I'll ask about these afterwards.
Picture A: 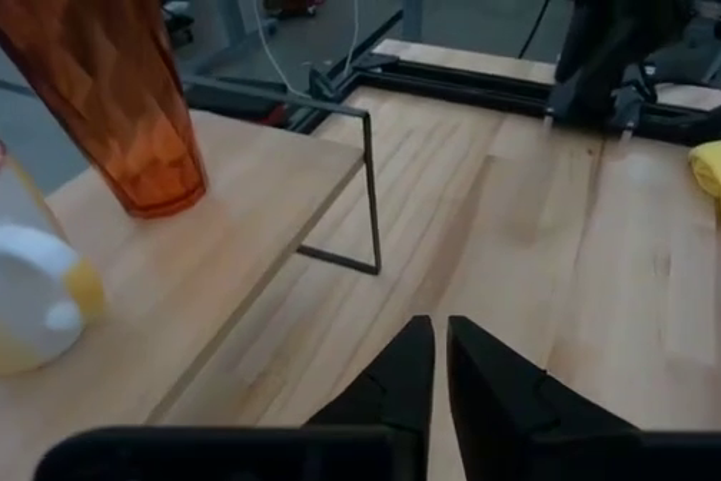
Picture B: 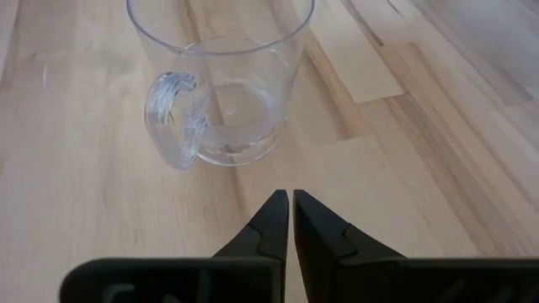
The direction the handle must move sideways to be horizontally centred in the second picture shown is right.
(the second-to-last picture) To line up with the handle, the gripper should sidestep left.
